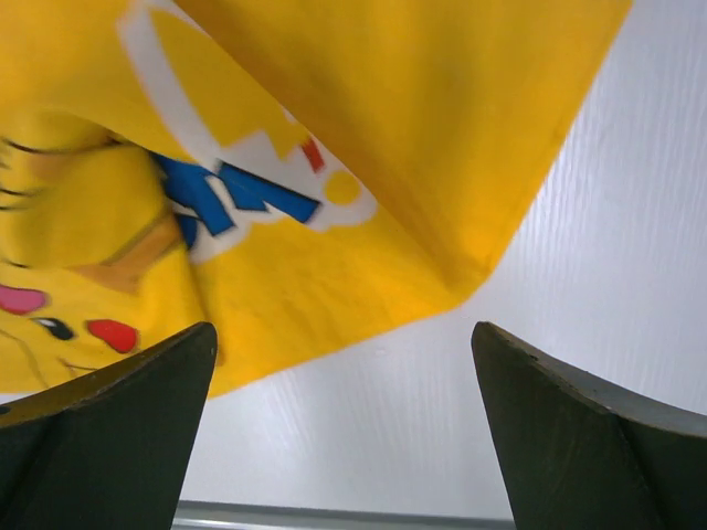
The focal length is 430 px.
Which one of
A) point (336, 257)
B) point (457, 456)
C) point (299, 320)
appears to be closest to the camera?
point (336, 257)

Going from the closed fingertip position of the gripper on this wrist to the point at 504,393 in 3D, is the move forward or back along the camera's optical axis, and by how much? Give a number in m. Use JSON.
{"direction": "back", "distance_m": 0.028}

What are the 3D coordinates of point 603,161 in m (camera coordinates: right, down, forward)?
(0.105, -0.045, 0.179)

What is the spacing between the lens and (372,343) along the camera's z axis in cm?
25.1

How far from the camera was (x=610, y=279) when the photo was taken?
0.21 m

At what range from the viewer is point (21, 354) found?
11.81 inches

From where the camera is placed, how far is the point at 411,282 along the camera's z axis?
0.22m

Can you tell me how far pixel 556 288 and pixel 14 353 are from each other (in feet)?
1.16

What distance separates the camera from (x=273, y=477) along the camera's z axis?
34.2 cm

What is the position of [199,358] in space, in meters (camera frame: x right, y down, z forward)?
(-0.047, 0.028, 0.133)

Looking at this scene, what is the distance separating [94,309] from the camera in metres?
0.26

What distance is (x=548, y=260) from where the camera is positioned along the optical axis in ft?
0.68

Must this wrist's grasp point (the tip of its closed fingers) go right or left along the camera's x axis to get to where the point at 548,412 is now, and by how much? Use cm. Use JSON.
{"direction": "right", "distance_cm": 4.7}

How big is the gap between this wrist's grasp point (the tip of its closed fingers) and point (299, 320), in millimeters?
102

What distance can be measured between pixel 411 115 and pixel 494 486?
27.0 cm

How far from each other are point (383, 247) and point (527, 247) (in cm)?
6.8

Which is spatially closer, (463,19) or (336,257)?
(463,19)

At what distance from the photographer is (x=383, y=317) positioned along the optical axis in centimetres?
23.8

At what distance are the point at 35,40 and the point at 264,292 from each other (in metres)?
0.15

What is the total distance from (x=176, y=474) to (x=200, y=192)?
5.30 inches

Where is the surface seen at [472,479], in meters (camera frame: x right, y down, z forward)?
(0.086, 0.153, 0.310)

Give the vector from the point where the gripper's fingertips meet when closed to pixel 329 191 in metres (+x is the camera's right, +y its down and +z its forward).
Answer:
(-0.007, -0.056, 0.050)

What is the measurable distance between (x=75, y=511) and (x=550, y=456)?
9.3cm

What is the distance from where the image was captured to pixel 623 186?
0.18 metres

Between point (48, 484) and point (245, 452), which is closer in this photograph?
point (48, 484)

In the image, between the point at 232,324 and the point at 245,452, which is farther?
the point at 245,452

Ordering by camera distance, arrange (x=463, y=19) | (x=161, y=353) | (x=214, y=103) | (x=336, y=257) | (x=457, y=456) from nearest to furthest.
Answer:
1. (x=161, y=353)
2. (x=463, y=19)
3. (x=214, y=103)
4. (x=336, y=257)
5. (x=457, y=456)
